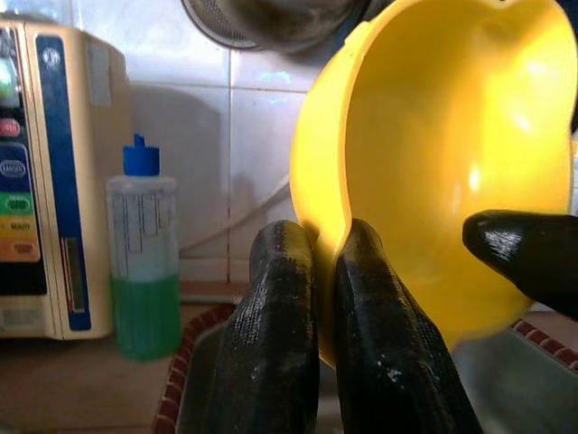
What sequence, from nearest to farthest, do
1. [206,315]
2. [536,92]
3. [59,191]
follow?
[536,92] → [59,191] → [206,315]

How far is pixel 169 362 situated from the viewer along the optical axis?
1.101 ft

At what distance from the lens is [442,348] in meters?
0.061

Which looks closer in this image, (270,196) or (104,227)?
(104,227)

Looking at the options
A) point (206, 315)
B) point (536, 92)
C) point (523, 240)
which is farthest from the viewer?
point (206, 315)

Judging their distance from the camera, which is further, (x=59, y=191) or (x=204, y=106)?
(x=204, y=106)

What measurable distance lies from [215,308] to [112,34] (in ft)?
1.167

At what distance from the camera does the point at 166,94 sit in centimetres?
45.9

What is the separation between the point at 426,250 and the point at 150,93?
411 mm

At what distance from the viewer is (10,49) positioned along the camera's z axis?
0.896 ft

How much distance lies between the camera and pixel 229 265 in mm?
509

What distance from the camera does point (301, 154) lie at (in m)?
0.108

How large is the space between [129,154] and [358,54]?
26.7 centimetres

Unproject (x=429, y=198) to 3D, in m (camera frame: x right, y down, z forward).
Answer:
(0.068, -0.009, 0.178)

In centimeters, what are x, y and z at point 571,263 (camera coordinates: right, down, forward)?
(9.1, 1.5, 11.7)

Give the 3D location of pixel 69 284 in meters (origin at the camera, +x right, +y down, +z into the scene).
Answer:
(-0.192, 0.058, 0.312)

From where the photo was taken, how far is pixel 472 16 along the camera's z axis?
14.2 cm

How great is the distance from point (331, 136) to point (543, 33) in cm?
12.2

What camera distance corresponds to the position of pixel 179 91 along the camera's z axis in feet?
1.513

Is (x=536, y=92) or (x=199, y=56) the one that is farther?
(x=199, y=56)

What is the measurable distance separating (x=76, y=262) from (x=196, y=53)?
29.2 cm

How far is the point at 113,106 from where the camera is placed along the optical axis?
341 millimetres

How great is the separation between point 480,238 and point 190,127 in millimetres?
409
